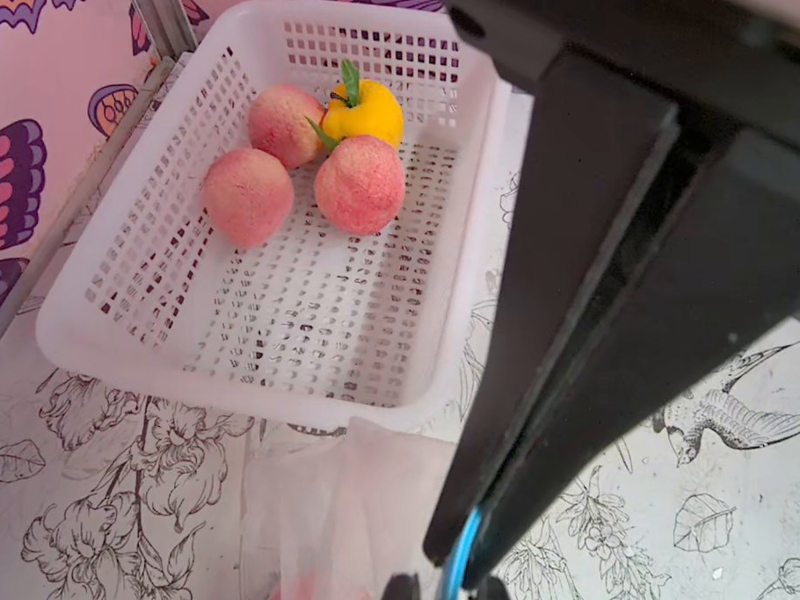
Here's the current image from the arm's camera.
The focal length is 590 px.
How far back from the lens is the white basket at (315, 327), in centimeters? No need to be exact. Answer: about 48 centimeters
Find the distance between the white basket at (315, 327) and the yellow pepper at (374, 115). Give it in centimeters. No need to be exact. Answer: about 18 centimeters
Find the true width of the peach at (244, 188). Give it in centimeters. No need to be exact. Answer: about 7 centimeters
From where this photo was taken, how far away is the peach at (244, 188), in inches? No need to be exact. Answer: about 18 inches
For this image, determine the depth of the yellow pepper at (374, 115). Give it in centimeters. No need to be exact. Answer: about 51 centimeters
